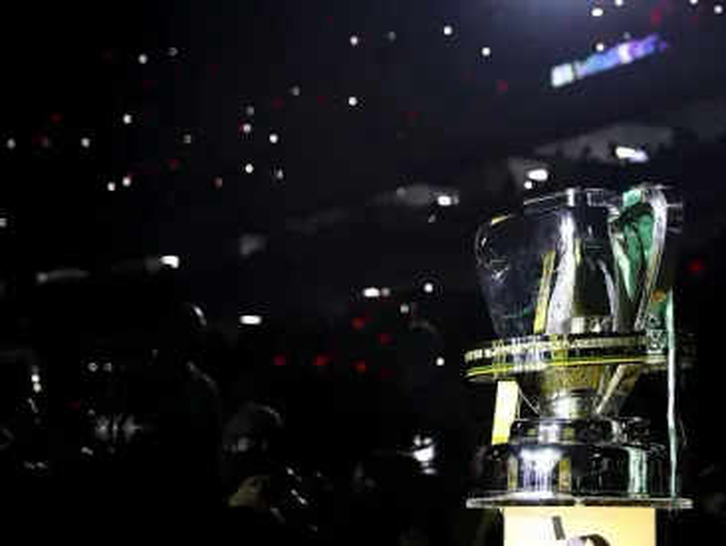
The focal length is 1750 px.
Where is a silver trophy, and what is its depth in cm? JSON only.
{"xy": [582, 348], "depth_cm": 324.7}
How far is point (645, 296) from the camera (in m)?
3.36
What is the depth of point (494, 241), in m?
3.44
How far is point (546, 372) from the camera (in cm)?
333.1
